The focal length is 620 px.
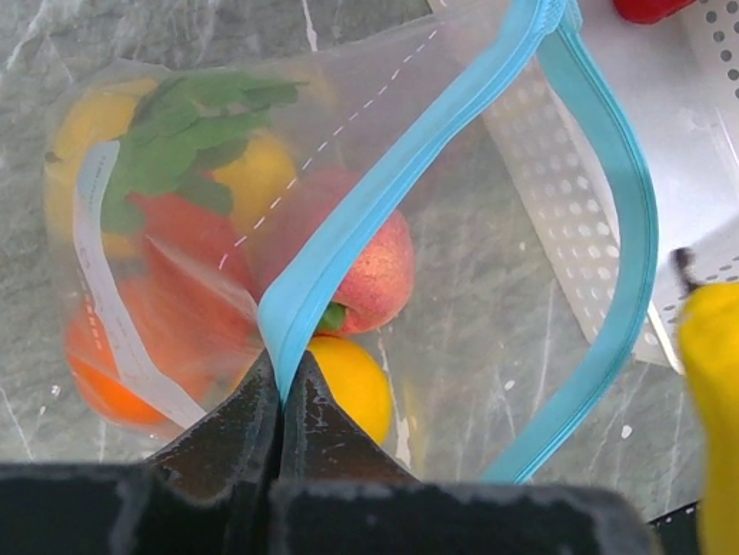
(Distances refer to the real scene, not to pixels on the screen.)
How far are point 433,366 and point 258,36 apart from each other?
235 mm

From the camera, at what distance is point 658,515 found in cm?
47.8

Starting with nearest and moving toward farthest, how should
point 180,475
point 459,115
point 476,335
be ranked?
point 180,475, point 459,115, point 476,335

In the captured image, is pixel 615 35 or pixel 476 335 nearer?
pixel 476 335

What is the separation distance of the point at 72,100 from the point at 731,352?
12.97 inches

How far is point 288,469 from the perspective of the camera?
0.264 feet

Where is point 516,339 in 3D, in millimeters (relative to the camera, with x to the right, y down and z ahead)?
(100, 43, 433)

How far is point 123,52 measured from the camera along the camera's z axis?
1.115 feet

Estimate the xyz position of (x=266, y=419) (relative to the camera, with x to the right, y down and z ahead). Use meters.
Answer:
(-0.016, 0.023, 0.097)

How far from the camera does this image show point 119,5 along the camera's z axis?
1.113ft

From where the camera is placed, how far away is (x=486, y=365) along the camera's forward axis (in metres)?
0.42

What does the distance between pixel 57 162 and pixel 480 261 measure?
0.879ft

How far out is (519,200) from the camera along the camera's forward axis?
433 mm

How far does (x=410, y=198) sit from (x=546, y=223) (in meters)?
0.09

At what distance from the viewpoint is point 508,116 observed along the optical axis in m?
0.39

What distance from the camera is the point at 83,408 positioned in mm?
331

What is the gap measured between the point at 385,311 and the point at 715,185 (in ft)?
1.13

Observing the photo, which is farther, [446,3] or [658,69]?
[658,69]

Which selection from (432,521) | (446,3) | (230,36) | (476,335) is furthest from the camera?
(476,335)

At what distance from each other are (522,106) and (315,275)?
0.29m

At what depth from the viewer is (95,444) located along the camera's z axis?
0.33 metres

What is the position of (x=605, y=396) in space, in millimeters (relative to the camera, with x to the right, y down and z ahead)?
(169, 87, 459)

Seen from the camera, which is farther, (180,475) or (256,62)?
(256,62)
